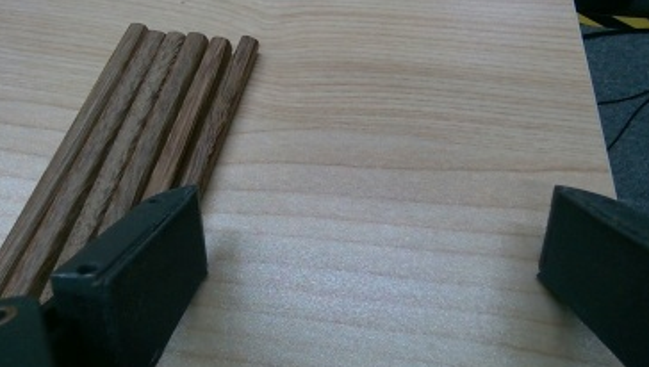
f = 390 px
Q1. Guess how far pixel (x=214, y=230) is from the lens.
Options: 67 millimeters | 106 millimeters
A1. 106 millimeters

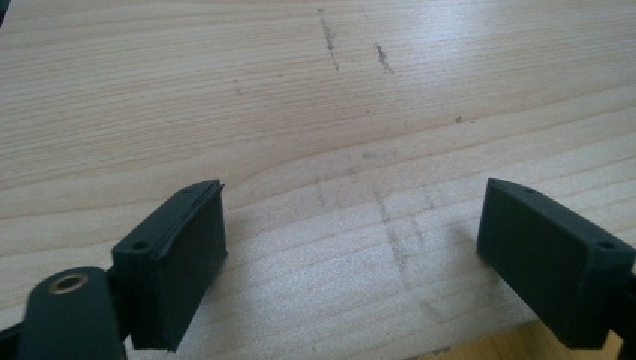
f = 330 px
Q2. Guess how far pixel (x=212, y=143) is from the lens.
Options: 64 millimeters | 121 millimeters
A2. 121 millimeters

